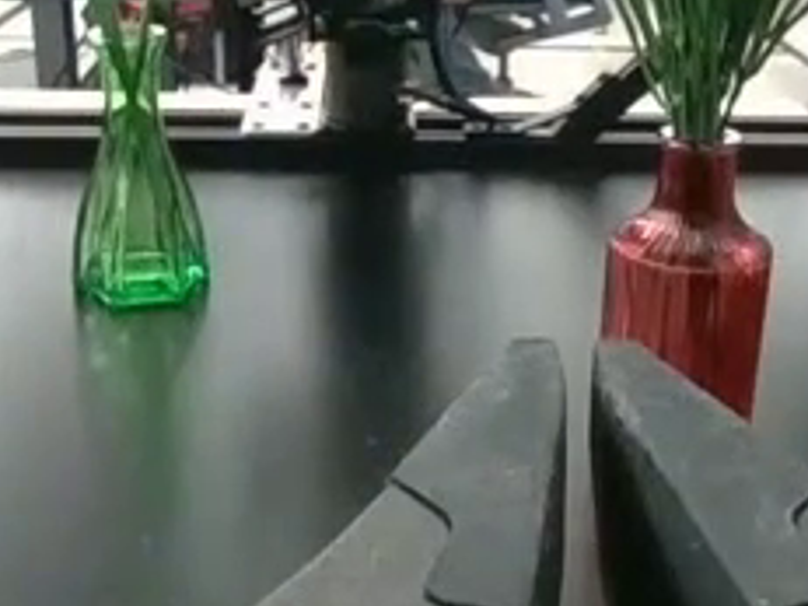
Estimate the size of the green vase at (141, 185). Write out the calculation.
Real size ≈ 10.9 cm
Edges: (141, 78), (141, 306)
Size in the image = 306 - 78 = 228 px
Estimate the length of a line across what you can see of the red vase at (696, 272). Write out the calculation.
Real size ≈ 5.6 cm
Edges: (611, 262), (767, 282)
Size in the image = √((767 - 611)² + (282 - 262)²) = 157 px
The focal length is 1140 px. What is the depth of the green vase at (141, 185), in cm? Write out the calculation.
Distance from the camera = focal length × real size / size in the image = 1140 × 10.9 / 228 = 54.5 cm
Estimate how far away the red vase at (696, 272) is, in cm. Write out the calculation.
Distance from the camera = focal length × real size / size in the image = 1140 × 5.6 / 157 = 40.7 cm
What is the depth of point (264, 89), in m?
0.84
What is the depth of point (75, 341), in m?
0.51
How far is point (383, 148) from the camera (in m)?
0.76
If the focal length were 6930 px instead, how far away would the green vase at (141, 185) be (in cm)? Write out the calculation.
Distance from the camera = focal length × real size / size in the image = 6930 × 10.9 / 228 = 331.3 cm
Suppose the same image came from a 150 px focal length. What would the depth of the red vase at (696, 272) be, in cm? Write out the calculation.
Distance from the camera = focal length × real size / size in the image = 150 × 5.6 / 157 = 5.4 cm
